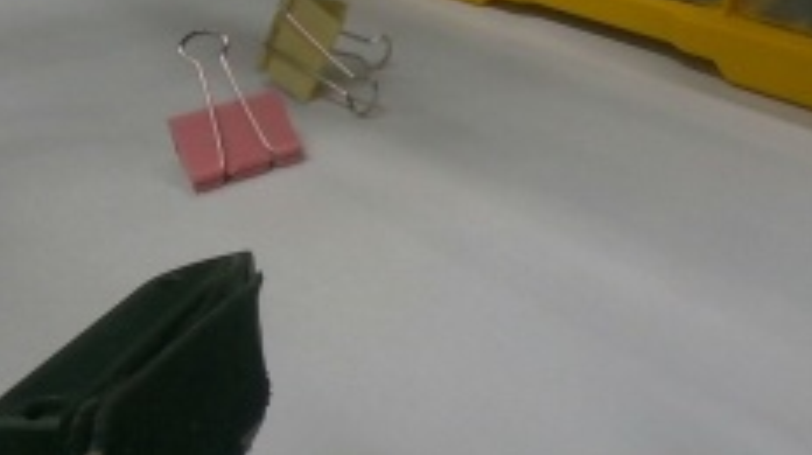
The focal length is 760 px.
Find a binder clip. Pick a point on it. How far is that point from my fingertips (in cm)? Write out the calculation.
Where the fingertips would meet: pixel (570, 295), depth ≈ 11.2 cm
Binder clip: pixel (306, 68), depth ≈ 31.3 cm
Forward = object depth - fingertip depth = 31.3 - 11.2 = 20.1 cm
Right of the fingertips ≈ -9.2 cm
Down from the fingertips ≈ -8.2 cm
Total distance = √(forward² + right² + down²) = √(20.1² + (-9.2)² + (-8.2)²) = 23.6 cm
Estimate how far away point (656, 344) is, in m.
0.215
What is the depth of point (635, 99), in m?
0.320
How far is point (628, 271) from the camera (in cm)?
23.9
